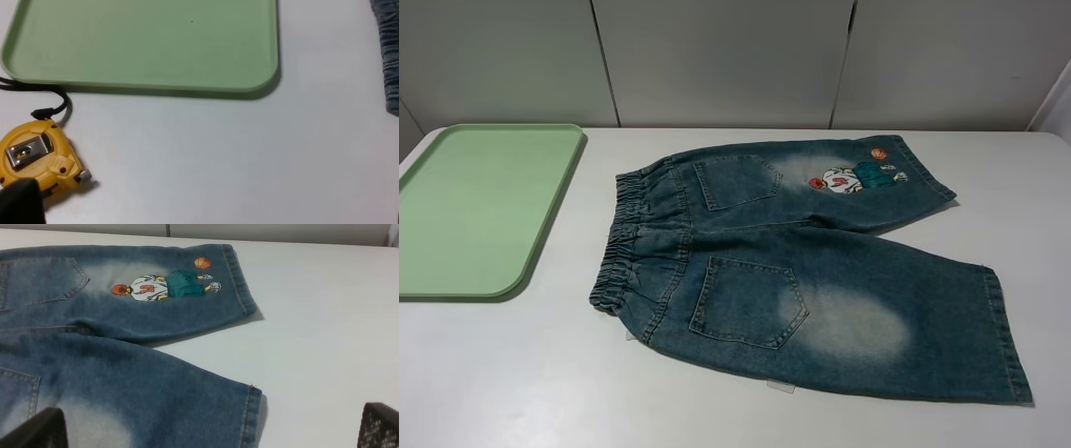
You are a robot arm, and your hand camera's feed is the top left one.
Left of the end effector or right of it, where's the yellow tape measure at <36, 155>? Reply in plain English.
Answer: In this image, the yellow tape measure at <36, 155> sits on the gripper's left.
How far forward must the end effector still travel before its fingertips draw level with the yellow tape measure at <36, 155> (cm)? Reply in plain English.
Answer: The approach-axis offset between the TCP and the yellow tape measure at <36, 155> is 20.5 centimeters.
